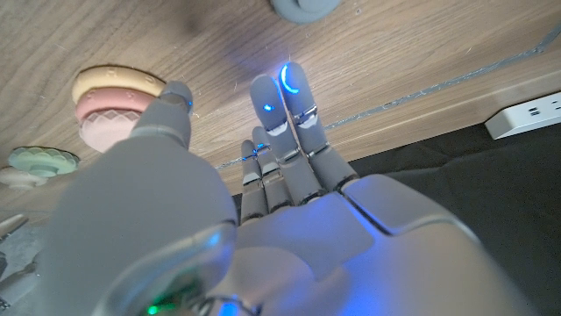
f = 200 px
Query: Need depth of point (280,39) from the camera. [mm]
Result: Close to 180 mm.
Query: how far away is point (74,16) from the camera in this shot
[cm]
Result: Close to 13.7 cm.
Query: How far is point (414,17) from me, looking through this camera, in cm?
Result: I'd estimate 18.5 cm.
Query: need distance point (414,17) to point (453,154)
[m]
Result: Roughly 0.442 m.
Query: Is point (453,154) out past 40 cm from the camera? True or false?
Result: true
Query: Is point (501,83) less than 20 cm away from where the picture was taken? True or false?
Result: false
